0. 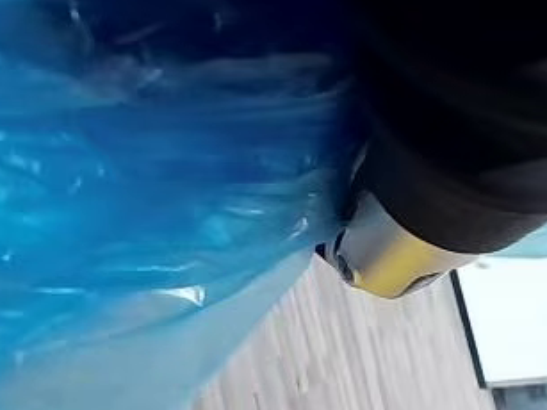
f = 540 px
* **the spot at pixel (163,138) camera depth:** 108 mm.
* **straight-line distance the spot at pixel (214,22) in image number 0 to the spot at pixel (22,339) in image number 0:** 77 mm.
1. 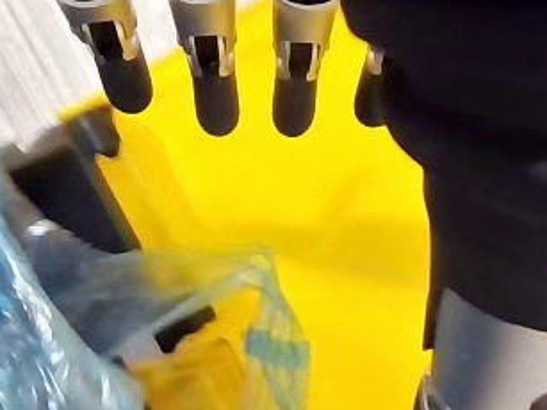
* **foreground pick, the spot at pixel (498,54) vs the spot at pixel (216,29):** The spot at pixel (498,54).
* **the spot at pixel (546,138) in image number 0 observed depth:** 73 mm.
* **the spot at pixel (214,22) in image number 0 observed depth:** 100 mm.
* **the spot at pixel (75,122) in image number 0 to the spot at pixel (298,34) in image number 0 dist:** 45 mm.
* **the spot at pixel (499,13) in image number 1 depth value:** 61 mm.
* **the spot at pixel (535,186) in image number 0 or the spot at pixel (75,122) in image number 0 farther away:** The spot at pixel (75,122) in image number 0.
